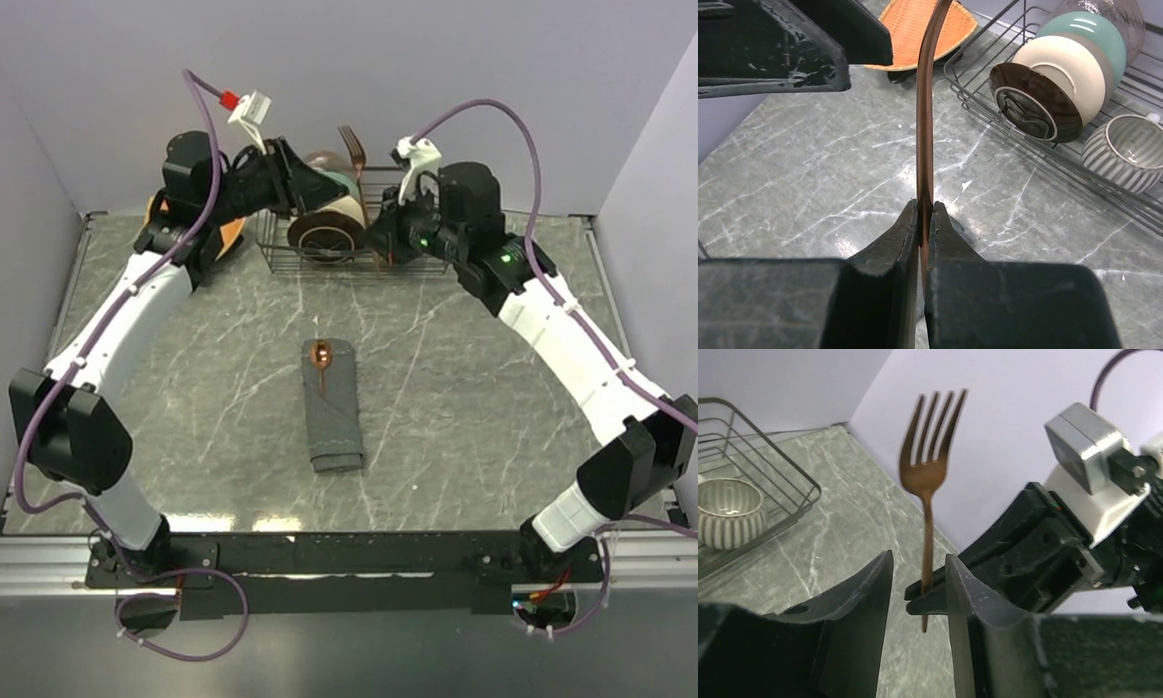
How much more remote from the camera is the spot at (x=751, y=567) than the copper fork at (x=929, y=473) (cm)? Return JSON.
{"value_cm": 31.4}
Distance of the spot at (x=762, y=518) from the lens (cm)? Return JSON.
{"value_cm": 41.8}
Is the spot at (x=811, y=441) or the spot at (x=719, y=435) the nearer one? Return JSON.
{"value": "spot at (x=719, y=435)"}
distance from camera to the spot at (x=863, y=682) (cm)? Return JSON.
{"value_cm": 9.0}
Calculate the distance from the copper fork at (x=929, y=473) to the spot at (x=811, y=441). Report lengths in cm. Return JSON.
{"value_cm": 64.0}
